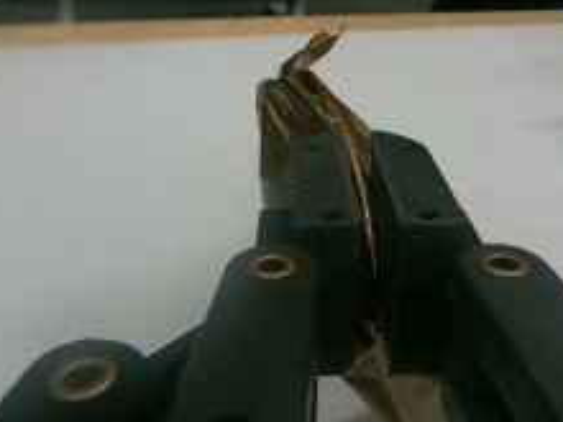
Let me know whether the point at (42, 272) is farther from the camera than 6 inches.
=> Yep.
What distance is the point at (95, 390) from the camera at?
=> 2.4 inches.
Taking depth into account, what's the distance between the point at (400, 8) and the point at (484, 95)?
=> 82.0 inches.
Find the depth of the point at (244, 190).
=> 11.2 inches.
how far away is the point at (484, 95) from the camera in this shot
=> 16.3 inches.
